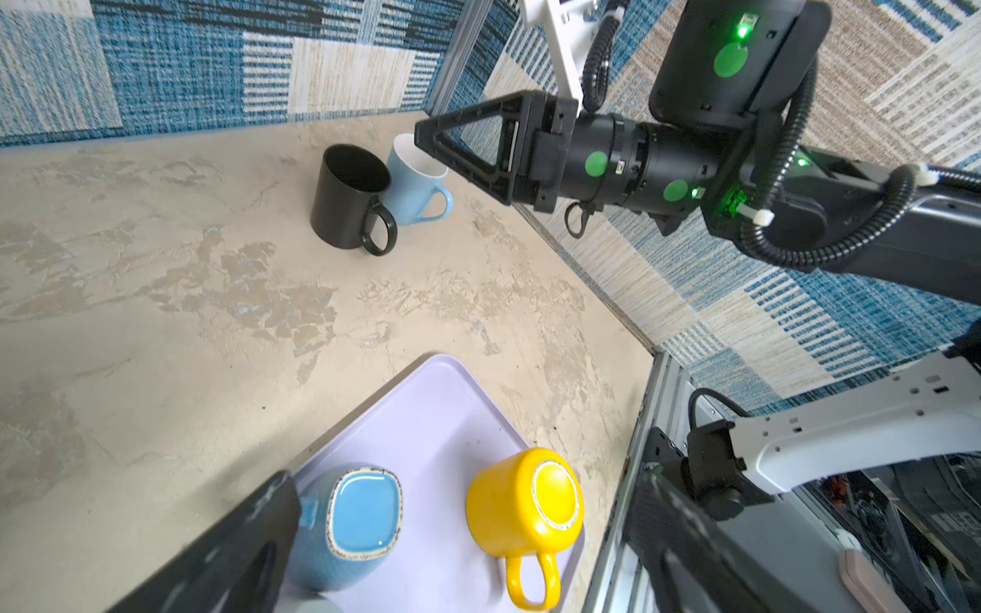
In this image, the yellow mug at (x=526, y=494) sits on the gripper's right.
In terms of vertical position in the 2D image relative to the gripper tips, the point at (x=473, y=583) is further down.
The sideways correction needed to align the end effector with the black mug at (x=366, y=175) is 142 millimeters to the left.
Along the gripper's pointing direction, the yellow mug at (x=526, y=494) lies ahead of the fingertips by 128 millimeters.
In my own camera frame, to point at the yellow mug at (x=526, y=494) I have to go down.
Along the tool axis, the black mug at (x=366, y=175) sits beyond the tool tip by 409 millimeters.
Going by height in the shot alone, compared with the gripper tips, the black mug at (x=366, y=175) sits higher.
